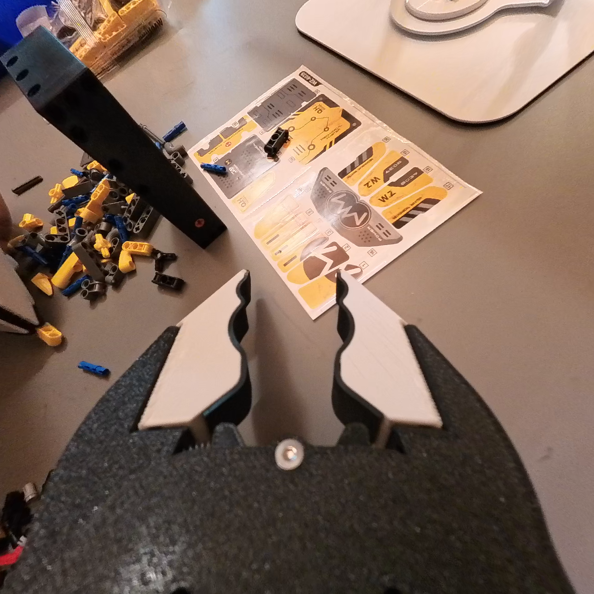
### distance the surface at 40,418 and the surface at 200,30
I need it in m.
About 0.398 m, straight-line.

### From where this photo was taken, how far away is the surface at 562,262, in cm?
The camera is 13.2 cm from the surface at 562,262.

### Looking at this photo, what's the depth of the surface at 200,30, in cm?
I'd estimate 27.5 cm.

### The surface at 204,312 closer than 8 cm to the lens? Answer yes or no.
no

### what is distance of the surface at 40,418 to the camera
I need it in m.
0.171 m from the camera.

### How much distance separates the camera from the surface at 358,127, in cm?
Roughly 18.8 cm from the viewpoint.

